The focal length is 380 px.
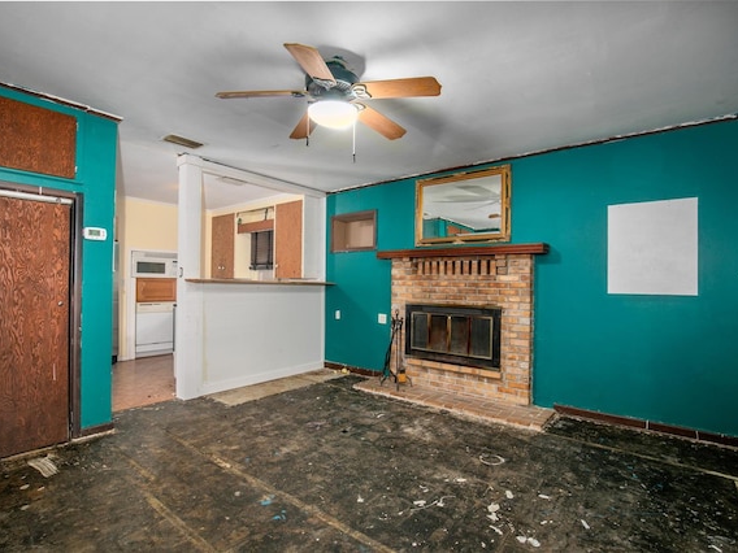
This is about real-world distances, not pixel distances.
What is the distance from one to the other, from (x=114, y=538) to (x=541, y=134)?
13.7 feet

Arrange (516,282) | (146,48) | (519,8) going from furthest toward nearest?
(516,282) → (146,48) → (519,8)

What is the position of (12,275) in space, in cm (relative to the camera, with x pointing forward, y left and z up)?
(276, 258, 0)

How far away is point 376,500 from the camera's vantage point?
2.27 meters

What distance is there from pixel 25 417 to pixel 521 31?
13.7 feet

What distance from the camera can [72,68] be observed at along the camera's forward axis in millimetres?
2500

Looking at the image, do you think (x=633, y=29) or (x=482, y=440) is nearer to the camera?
(x=633, y=29)

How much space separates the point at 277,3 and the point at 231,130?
1.81 meters

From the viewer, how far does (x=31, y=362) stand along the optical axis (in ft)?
9.35

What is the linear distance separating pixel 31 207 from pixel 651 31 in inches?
166

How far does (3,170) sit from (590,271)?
16.1 ft

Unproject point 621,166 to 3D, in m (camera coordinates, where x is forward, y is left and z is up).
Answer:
(3.54, -2.36, 1.02)

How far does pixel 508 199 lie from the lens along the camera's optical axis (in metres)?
4.18

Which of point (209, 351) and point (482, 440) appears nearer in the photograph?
point (482, 440)

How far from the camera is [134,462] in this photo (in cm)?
270

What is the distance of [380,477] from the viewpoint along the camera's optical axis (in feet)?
8.35

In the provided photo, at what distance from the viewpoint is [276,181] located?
522cm

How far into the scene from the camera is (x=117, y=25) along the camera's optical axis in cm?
207

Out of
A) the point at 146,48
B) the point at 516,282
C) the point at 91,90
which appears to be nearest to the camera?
the point at 146,48

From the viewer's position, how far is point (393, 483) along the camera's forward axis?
2.46 m

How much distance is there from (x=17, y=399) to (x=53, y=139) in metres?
1.96

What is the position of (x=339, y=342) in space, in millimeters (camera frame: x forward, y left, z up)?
(5674, 433, -978)

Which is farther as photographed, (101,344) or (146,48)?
(101,344)
